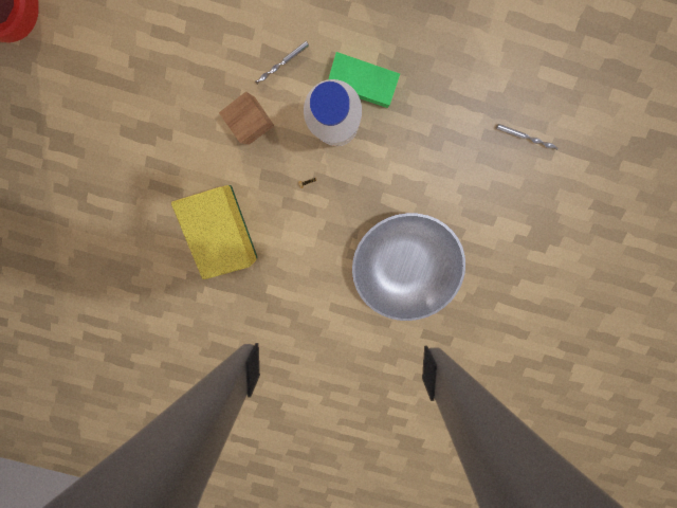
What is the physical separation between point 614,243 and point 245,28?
509 mm

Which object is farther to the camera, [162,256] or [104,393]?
[104,393]

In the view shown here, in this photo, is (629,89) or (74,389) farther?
(74,389)

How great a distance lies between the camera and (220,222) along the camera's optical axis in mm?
411

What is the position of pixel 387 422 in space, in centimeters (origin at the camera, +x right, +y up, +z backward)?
(7.3, -24.9, -51.9)

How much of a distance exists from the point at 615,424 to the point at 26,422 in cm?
87.9

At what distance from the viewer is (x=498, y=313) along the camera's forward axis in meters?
0.468

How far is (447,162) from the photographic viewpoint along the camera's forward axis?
420mm

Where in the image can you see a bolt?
[307,182]

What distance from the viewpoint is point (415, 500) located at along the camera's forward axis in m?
0.555

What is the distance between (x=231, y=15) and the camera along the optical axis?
38.6 centimetres

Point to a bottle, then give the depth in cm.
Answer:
(333,112), 26.3 cm

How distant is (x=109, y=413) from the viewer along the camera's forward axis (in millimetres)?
529

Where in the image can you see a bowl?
(408, 267)

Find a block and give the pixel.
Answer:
(365, 78)

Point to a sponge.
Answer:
(215, 232)

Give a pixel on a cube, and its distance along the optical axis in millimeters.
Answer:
(246,119), 378 millimeters

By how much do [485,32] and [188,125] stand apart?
0.351 meters

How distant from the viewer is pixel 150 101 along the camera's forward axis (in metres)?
0.412

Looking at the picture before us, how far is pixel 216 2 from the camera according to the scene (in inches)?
15.10

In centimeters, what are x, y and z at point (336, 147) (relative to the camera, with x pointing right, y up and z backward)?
(-0.2, 12.7, -41.9)

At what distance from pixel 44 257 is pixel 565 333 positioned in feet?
2.310

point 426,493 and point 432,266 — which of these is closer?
point 432,266
